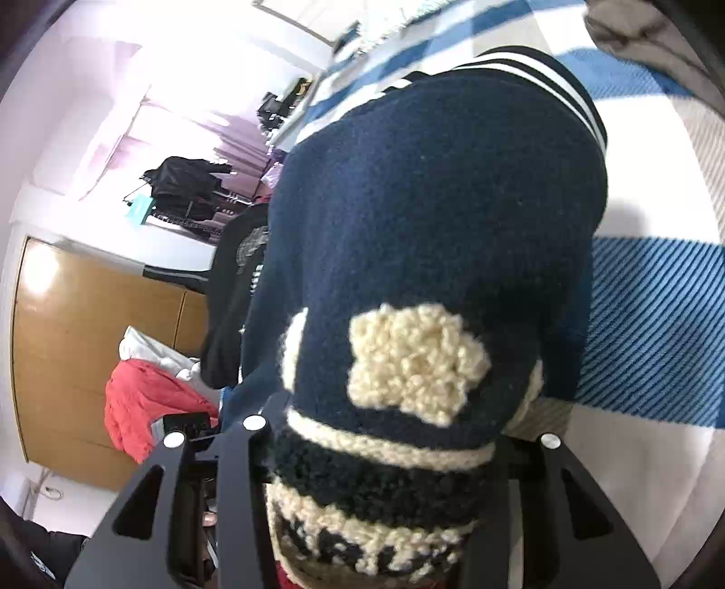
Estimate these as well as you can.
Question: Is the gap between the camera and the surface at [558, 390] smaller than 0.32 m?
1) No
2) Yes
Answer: 2

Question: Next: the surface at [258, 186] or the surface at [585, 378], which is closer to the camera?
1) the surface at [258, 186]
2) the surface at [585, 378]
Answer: 2

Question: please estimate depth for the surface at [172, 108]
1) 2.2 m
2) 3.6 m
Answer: 1

